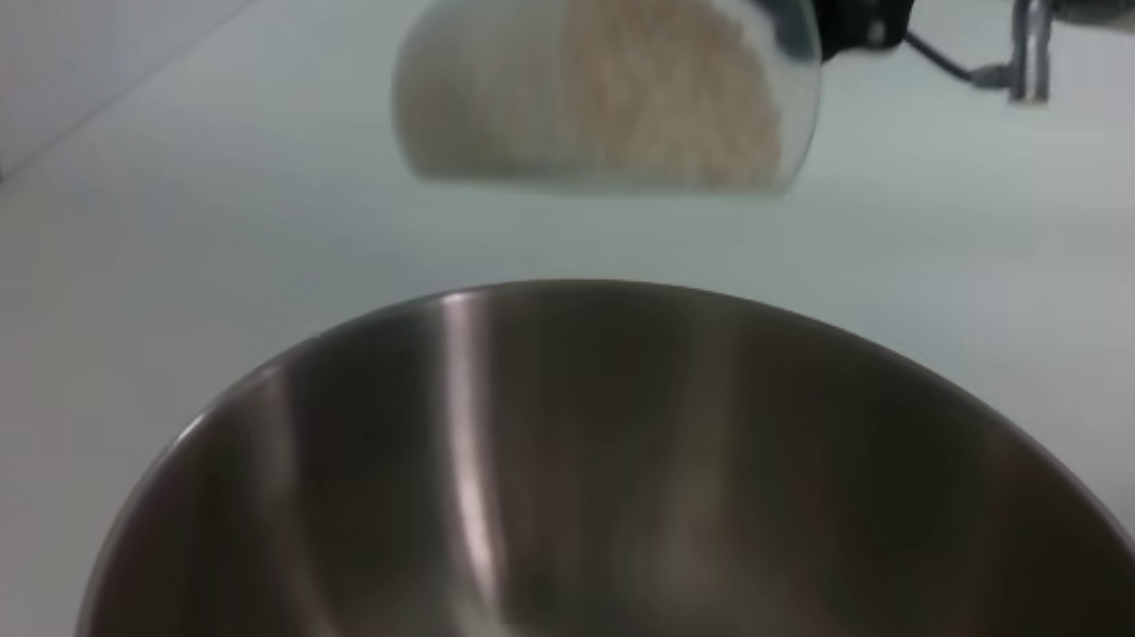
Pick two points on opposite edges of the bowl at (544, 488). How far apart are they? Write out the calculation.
Actual size ≈ 20.8 cm
Edge pixels: (137, 488), (1082, 488)
Size in pixels = 1082 - 137 = 945 px
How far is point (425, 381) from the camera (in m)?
0.368
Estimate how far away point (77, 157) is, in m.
0.605
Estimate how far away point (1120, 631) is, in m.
0.285
